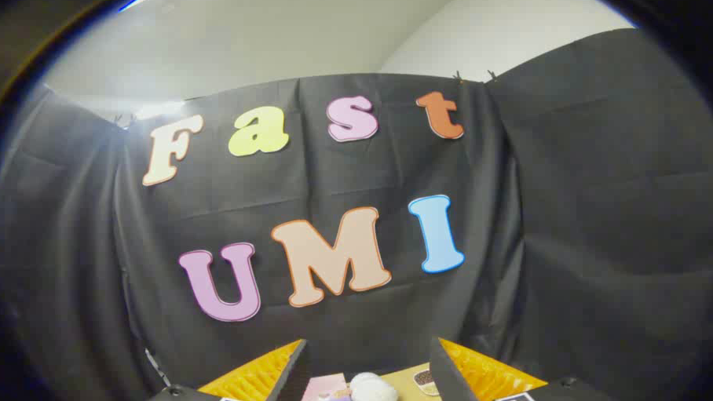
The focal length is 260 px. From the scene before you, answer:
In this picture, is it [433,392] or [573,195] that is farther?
[573,195]

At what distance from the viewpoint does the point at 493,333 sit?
0.75m

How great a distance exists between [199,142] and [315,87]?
53.9cm

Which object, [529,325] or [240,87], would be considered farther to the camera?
[240,87]

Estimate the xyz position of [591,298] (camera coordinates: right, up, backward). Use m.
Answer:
(0.727, -0.305, -0.487)

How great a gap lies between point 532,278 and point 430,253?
41.0 centimetres

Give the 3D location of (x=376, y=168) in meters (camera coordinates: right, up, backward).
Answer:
(0.071, 0.136, -0.933)

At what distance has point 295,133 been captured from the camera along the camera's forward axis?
3.067 feet

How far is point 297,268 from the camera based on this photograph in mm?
804

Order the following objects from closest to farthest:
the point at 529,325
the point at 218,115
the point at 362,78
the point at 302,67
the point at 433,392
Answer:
the point at 433,392, the point at 529,325, the point at 218,115, the point at 362,78, the point at 302,67

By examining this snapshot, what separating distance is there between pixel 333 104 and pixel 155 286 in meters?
1.08

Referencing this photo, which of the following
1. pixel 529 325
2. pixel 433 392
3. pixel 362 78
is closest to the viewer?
pixel 433 392

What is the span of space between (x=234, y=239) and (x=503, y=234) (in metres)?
0.97

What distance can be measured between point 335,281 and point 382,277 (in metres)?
0.16

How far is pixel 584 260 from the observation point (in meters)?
0.55

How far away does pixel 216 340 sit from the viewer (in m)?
0.70

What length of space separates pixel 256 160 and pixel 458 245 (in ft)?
2.69

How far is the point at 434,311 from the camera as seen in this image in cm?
80.9

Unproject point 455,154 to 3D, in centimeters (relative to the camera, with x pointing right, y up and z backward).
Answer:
(39.2, 22.7, -97.7)

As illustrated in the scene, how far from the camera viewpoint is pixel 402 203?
91.2 centimetres

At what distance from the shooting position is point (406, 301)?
32.01 inches

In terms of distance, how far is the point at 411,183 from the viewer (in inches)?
36.84

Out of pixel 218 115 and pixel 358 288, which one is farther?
pixel 218 115
